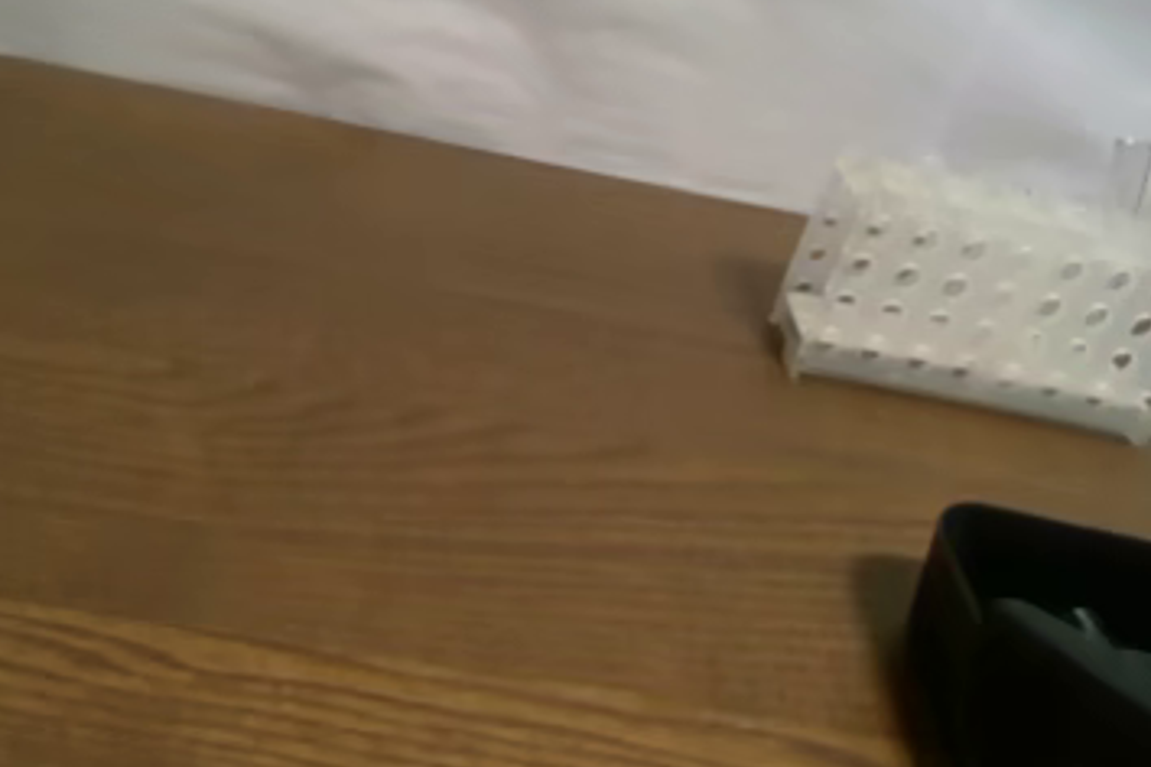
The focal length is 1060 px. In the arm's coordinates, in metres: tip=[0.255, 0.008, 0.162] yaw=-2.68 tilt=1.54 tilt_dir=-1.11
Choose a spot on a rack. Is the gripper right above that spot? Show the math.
Rack: at (1009, 297)
Spot straight below the gripper: below the picture
Offset right in the picture ≈ 0.254 m
Offset up in the picture ≈ 0.348 m
Picture right, in the arm's axes = (cos(yaw), sin(yaw)) = (cos(-2.68), sin(-2.68)) = (-0.895, -0.445)
Picture up, in the arm's axes = (-sin(yaw), cos(yaw)) = (0.445, -0.895)
Move = offset right × picture right + offset up × picture up = 0.254 × (-0.895, -0.445) + 0.348 × (0.445, -0.895) = (-0.072, -0.424) m
New position = tip + move = (0.255, 0.008) + (-0.072, -0.424) = (0.183, -0.416) m
Length of the move = √((-0.072)² + (-0.424)²) = 0.430 m
Lined up (within 0.02 m)? 0.430 ≥ 0.02, so no
